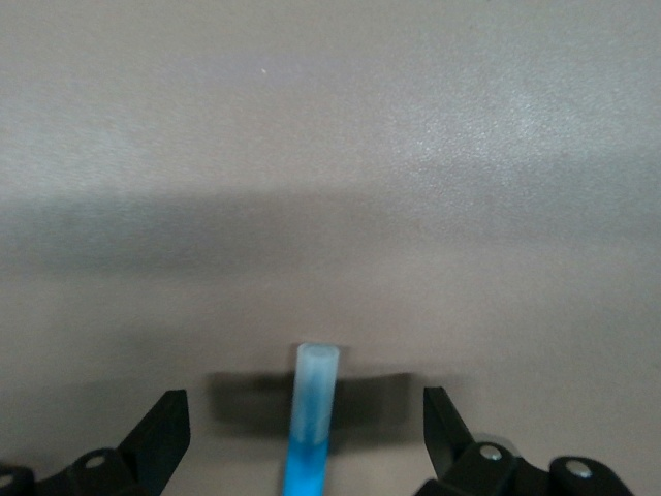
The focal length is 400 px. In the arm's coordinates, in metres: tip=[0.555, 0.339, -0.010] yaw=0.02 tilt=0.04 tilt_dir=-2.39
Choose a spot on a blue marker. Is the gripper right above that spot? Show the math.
Blue marker: pixel (312, 423)
Going straight down, the gripper lands at: (306, 395)
Gap right in the picture ≈ 0.003 m
Gap up in the picture ≈ -0.004 m
Picture right, in the arm's axes = (cos(yaw), sin(yaw)) = (cos(0.02), sin(0.02)) = (1.000, 0.020)
Picture up, in the arm's axes = (-sin(yaw), cos(yaw)) = (-0.020, 1.000)
Move = gap right * picture right + gap up * picture up = 0.003 * (1.000, 0.020) + (-0.004) * (-0.020, 1.000) = (0.003, -0.004) m
New position = tip + move = (0.555, 0.339) + (0.003, -0.004) = (0.558, 0.335) m
Distance to move = sqrt(0.003^2 + (-0.004)^2) = 0.005 m
Lined up (within 0.02 m)? 0.005 < 0.02, so yes
